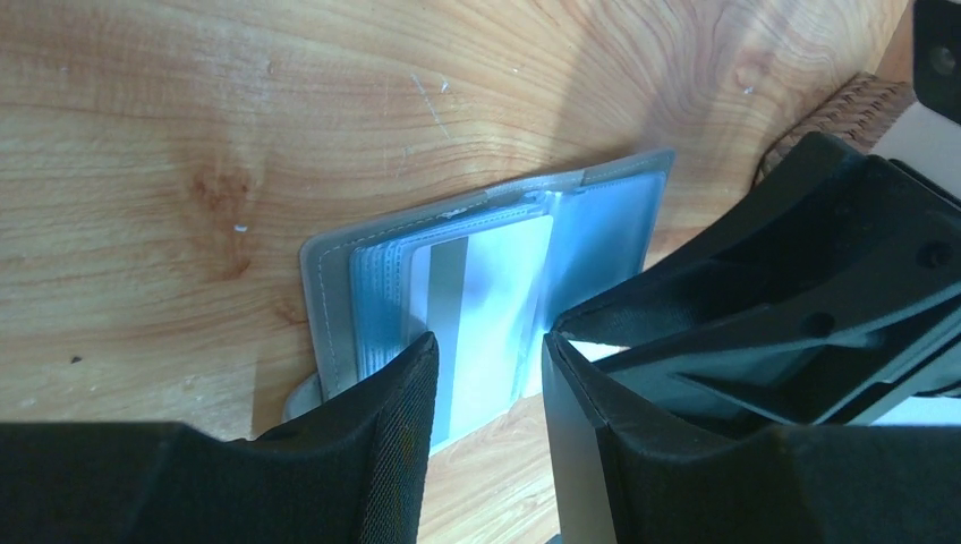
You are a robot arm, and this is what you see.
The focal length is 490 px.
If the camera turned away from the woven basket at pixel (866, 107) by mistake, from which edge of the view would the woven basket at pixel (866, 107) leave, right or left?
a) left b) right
b
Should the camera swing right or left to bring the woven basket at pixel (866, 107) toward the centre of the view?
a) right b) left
a
